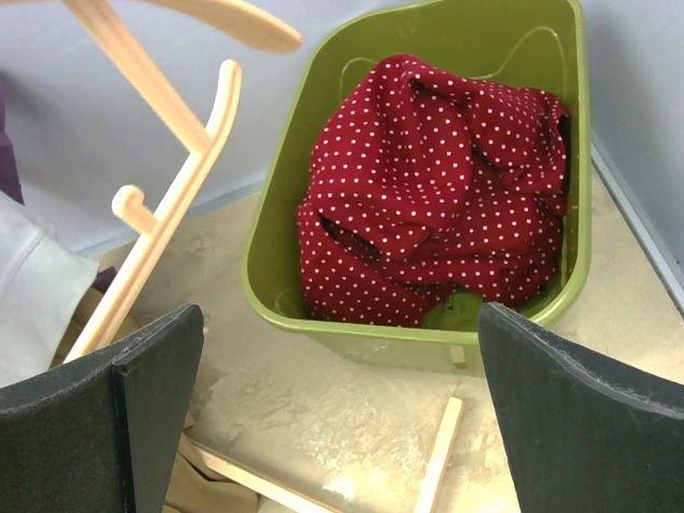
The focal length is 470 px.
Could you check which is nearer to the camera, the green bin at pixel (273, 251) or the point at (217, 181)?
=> The green bin at pixel (273, 251) sits closer.
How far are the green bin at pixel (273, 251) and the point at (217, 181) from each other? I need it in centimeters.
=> roughly 32.2 centimeters
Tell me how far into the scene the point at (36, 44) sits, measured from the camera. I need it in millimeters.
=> Maybe 512 millimeters.
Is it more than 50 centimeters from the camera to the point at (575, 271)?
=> Nope
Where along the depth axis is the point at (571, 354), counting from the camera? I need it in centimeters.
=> Roughly 9.7 centimeters.
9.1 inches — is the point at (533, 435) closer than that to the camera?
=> Yep
